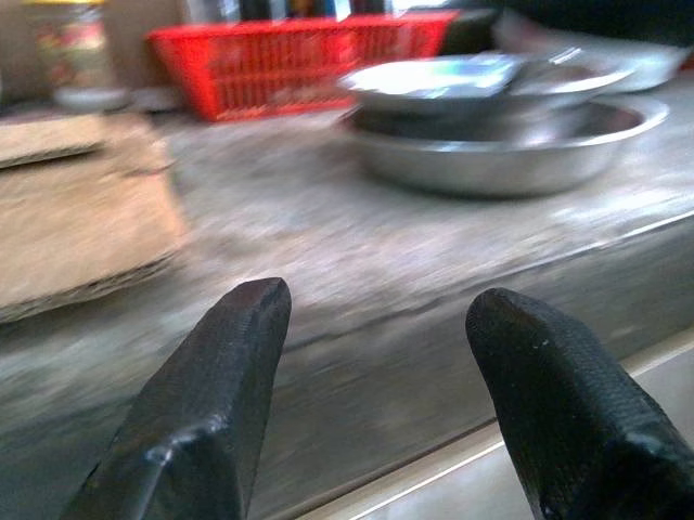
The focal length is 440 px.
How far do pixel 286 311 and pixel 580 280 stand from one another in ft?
0.41

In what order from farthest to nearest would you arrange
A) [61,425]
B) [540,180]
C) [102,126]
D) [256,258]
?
[102,126] → [540,180] → [256,258] → [61,425]

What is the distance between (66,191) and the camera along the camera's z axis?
0.24 m

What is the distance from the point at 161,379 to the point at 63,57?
0.51m

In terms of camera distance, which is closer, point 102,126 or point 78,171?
point 78,171

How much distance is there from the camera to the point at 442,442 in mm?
186

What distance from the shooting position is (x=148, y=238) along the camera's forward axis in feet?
0.57

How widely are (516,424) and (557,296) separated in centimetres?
10.8

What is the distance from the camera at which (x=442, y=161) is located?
7.69 inches

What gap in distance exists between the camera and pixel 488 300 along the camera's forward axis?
0.319ft

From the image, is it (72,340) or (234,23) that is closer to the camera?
(72,340)

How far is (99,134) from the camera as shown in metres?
0.34

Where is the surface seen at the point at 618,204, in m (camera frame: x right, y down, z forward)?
(0.125, -0.026, 0.203)

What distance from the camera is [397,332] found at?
0.467 ft

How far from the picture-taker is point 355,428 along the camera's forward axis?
15.5 centimetres

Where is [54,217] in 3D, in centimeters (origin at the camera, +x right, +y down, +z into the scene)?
(-13.8, -2.0, 20.5)

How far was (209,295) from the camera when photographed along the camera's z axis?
149 millimetres

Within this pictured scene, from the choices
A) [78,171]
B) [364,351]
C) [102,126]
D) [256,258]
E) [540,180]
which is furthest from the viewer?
[102,126]

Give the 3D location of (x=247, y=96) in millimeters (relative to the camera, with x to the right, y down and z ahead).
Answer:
(-98, -156, 418)

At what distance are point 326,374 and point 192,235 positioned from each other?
0.316 ft

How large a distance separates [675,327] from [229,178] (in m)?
0.27

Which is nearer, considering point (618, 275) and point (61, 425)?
point (61, 425)

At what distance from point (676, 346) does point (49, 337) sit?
29.8 cm
